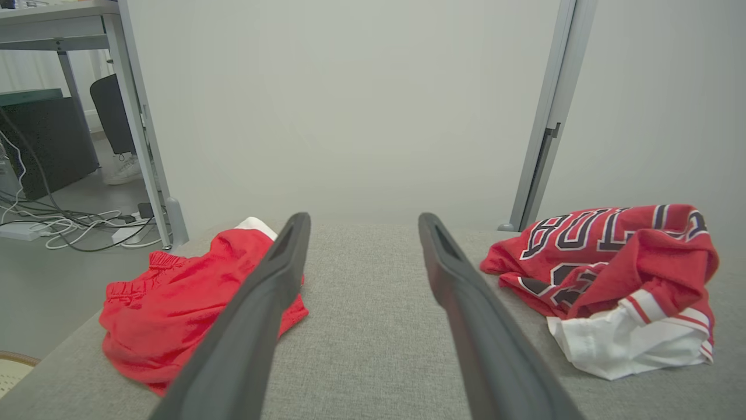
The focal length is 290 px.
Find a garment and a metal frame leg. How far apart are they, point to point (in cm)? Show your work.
Garment: at (609, 269), depth ≈ 21.6 cm
Metal frame leg: at (112, 22), depth ≈ 73.7 cm
Difference across the image ≈ 104.3 cm
Depth difference = 73.7 − 21.6 = 52.1 cm
Total distance = √(difference across the image² + depth difference²) = √(104.3² + 52.1²) = 116.6 cm
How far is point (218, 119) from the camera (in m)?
0.726
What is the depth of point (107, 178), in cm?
151.6
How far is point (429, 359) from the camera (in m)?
0.236
